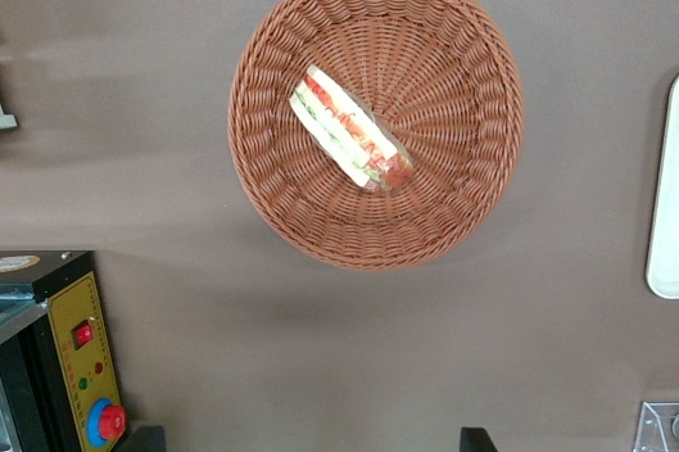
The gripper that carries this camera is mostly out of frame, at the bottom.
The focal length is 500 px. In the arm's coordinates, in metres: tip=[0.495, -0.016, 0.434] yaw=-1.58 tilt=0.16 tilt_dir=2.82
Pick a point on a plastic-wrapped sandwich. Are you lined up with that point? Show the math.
Plastic-wrapped sandwich: at (366, 152)
Spot straight below the gripper: (359, 205)
Error right in the picture ≈ 0.010 m
Error up in the picture ≈ 0.067 m
Picture right, in the arm's axes = (cos(yaw), sin(yaw)) = (cos(-1.58), sin(-1.58)) = (-0.009, -1.000)
Picture up, in the arm's axes = (-sin(yaw), cos(yaw)) = (1.000, -0.009)
Move = error right × picture right + error up × picture up = 0.010 × (-0.009, -1.000) + 0.067 × (1.000, -0.009) = (0.067, -0.011) m
Goal = tip + move = (0.495, -0.016) + (0.067, -0.011) = (0.562, -0.027) m
Distance to move = √(0.067² + (-0.011)²) = 0.068 m
Lined up (within 0.02 m)? 0.068 ≥ 0.02, so no
